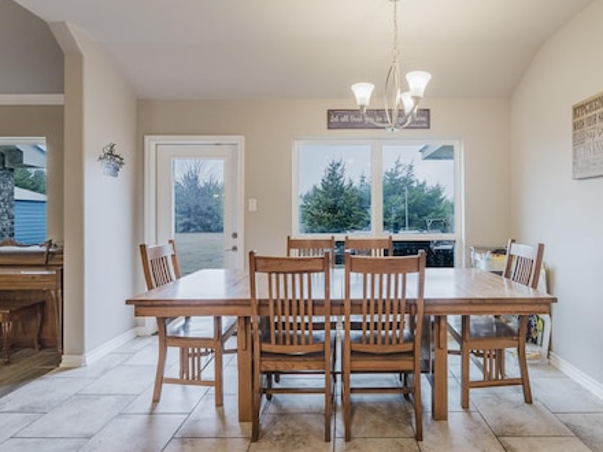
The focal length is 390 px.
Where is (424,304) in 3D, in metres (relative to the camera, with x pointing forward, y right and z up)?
(2.04, 0.66, -0.42)

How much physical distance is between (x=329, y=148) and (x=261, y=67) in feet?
3.39

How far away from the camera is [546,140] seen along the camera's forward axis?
3.07 m

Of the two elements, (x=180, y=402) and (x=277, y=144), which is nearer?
(x=180, y=402)

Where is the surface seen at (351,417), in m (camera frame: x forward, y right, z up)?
(2.30, 0.30, -1.11)

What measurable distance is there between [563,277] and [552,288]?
200 mm

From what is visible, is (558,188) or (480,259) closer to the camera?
(558,188)

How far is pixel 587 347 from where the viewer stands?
2.58m

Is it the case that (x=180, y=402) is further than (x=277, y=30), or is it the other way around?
(x=277, y=30)

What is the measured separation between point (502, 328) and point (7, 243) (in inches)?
168

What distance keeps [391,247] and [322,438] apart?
4.90 feet

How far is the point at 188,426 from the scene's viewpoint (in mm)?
2340

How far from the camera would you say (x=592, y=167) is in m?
2.45

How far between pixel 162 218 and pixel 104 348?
1300 mm

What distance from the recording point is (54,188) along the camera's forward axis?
4.48 meters

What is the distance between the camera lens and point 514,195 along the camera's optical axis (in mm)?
3695

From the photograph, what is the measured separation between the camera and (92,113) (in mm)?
3378

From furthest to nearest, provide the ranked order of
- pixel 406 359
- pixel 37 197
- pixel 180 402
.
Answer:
pixel 37 197
pixel 180 402
pixel 406 359

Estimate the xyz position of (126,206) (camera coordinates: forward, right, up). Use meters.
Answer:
(3.95, -1.65, 0.20)

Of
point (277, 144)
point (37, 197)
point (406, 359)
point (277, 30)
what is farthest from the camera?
point (37, 197)

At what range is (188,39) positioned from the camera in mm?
3358

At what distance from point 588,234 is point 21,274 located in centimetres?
441

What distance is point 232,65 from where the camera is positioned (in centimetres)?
363
